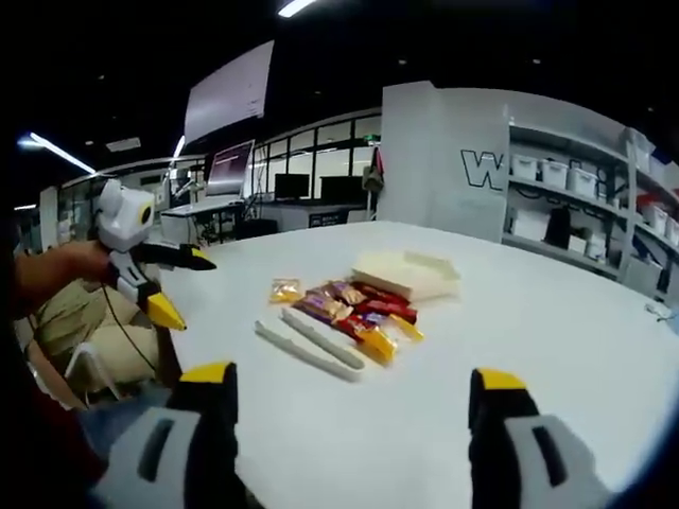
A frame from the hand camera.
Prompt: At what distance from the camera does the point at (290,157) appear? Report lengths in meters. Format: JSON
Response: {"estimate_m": 4.57}

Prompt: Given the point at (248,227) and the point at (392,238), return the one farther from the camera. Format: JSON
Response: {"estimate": "point at (248,227)"}

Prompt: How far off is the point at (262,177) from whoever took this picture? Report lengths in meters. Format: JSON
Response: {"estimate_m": 5.04}

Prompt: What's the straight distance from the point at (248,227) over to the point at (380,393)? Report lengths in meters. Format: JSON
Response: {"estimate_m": 2.84}

